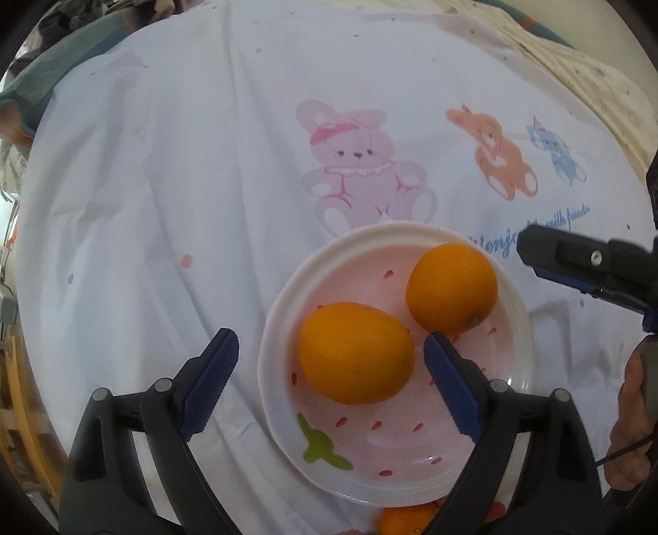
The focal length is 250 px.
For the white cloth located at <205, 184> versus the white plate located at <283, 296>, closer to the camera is the white plate.
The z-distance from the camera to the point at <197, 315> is 0.15 metres.
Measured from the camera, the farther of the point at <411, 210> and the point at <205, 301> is the point at <411, 210>.
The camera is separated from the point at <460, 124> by 0.23 metres.
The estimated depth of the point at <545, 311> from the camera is 0.17 metres.
